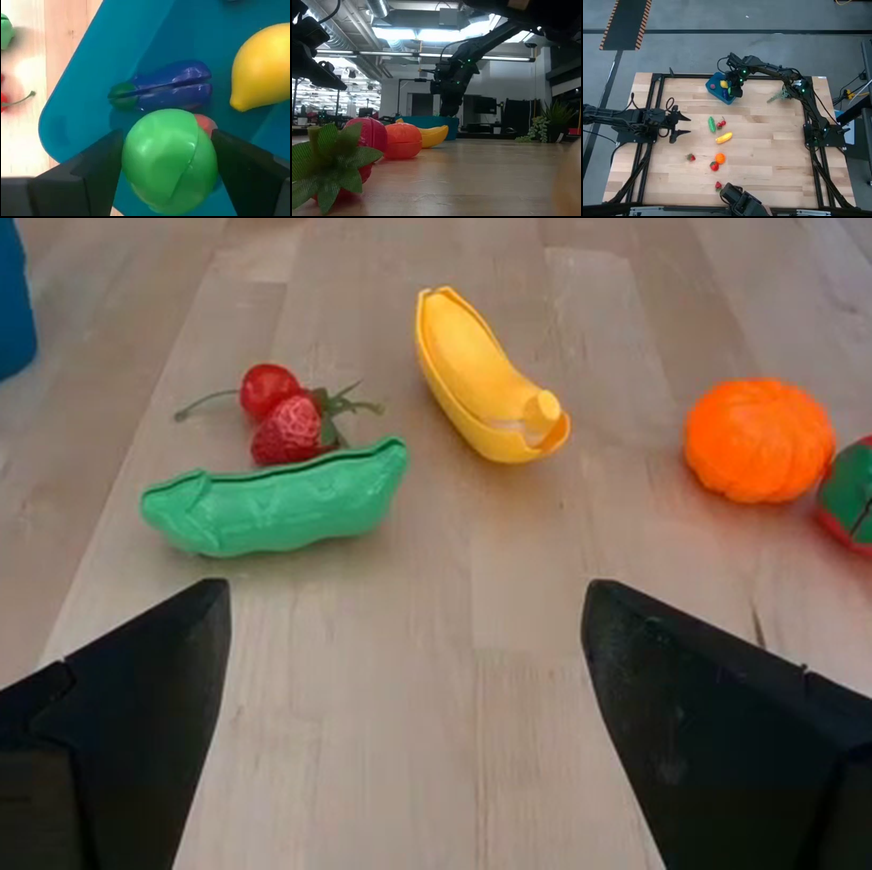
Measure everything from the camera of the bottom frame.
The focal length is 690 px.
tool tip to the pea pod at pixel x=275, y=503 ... 12.5 cm.
